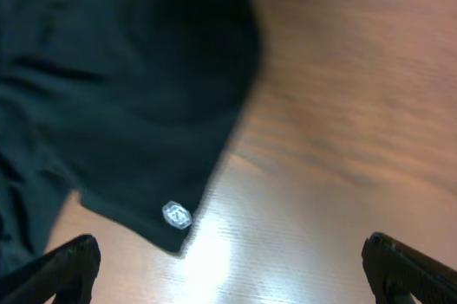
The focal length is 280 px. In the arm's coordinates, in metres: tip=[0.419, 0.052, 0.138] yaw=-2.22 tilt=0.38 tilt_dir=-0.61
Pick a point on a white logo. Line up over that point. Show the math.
White logo: at (176, 214)
Going straight down, the gripper lands at: (233, 175)
Gap right in the picture ≈ -0.048 m
Gap up in the picture ≈ -0.034 m
Picture right, in the arm's axes = (cos(yaw), sin(yaw)) = (cos(-2.22), sin(-2.22)) = (-0.605, -0.797)
Picture up, in the arm's axes = (-sin(yaw), cos(yaw)) = (0.797, -0.605)
Move = gap right × picture right + gap up × picture up = -0.048 × (-0.605, -0.797) + (-0.034) × (0.797, -0.605) = (0.002, 0.059) m
New position = tip + move = (0.419, 0.052) + (0.002, 0.059) = (0.421, 0.111) m
Distance to move = √(0.002² + 0.059²) = 0.059 m
Lined up before the move (within 0.02 m)? 0.059 ≥ 0.02, so no
